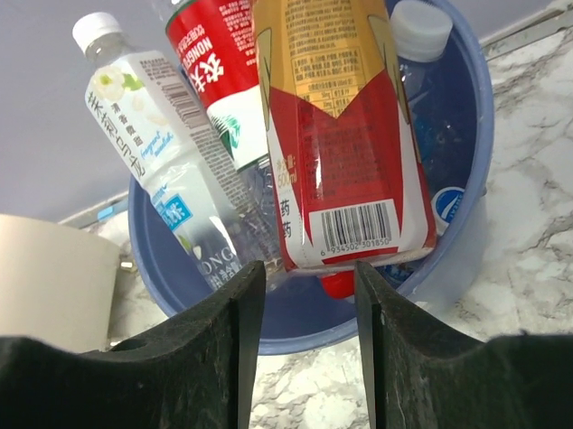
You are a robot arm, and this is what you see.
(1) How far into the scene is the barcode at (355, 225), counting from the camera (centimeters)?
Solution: It's roughly 14.7 cm from the lens.
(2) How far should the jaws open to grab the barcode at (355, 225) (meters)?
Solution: 0.014 m, roughly.
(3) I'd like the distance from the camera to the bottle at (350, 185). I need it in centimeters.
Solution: I'd say 14.9 cm.
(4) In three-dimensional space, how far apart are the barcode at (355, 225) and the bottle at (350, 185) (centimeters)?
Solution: Roughly 1.5 cm.
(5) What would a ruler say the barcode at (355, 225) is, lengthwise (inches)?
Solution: About 1.0 in, I think.
